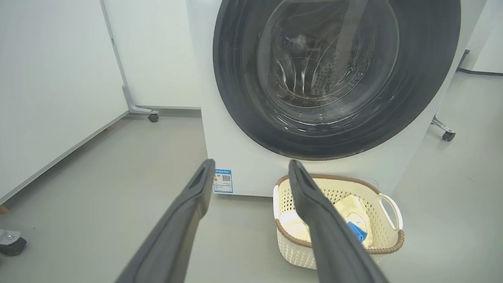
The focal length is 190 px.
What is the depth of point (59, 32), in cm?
75.3
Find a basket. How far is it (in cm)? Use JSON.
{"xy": [338, 187], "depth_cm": 58.4}
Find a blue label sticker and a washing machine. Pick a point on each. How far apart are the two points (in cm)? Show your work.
Blue label sticker: at (222, 180), depth ≈ 63.2 cm
Washing machine: at (325, 72), depth ≈ 48.2 cm
Offset across the image ≈ 41.2 cm
Depth offset = 63.2 − 48.2 = 15.0 cm
Straight-line distance = √(offset across the image² + depth offset²) = √(41.2² + 15.0²) = 43.8 cm
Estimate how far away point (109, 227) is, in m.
0.587
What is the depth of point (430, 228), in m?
0.576
